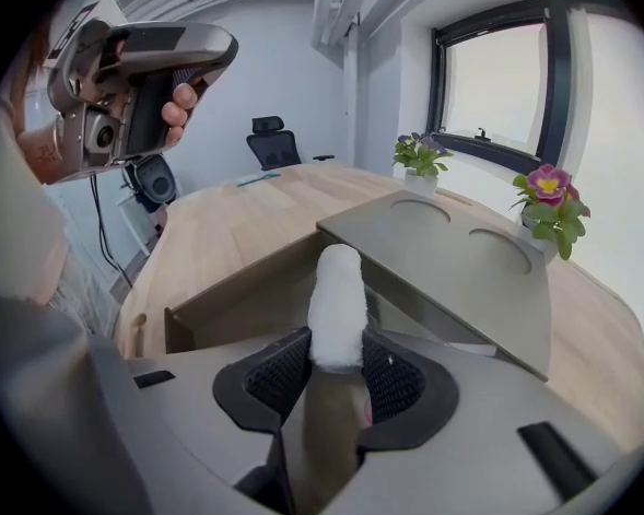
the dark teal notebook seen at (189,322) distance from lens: can't see any dark teal notebook
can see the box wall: true
